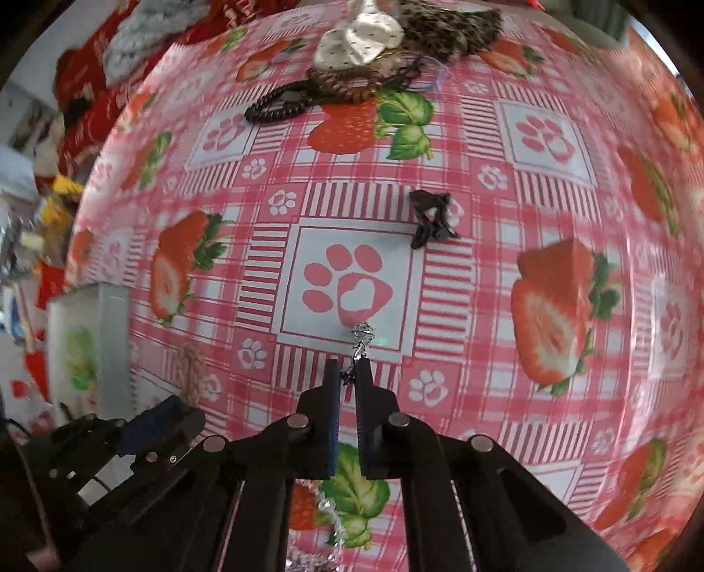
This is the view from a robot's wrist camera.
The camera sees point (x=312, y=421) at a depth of 3 inches.
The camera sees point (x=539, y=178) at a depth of 5 inches.
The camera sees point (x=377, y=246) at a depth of 6 inches.
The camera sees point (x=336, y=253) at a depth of 6 inches.
